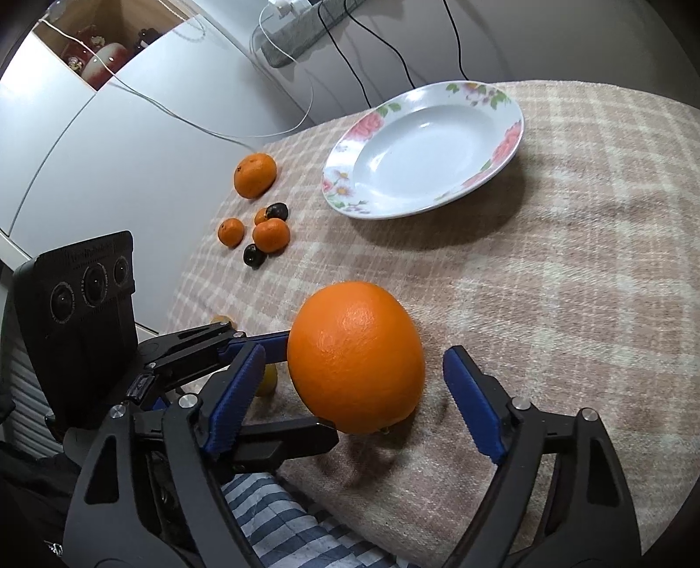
Looking at the point at (378, 410) and the point at (271, 365), what sits nearer the lens is the point at (378, 410).
The point at (287, 471) lies at roughly 15 cm from the camera.
The z-distance from the camera to the point at (159, 389) is 12 cm.
The estimated depth of the point at (517, 276) from the camera is 13 cm.
The actual distance between the point at (287, 471) and the point at (378, 410) is close to 11 cm.
Comparing the point at (529, 265) and the point at (240, 440), the more distant object is the point at (529, 265).
